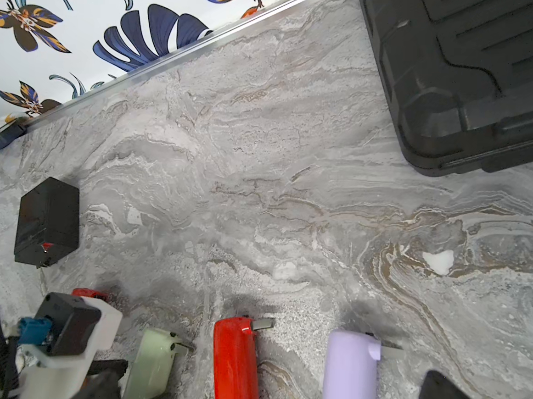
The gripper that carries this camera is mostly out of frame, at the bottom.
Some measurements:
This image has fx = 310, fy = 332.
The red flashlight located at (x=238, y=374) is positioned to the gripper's left.
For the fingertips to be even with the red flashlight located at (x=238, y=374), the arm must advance 11.2 centimetres.
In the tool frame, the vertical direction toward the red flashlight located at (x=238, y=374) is down.
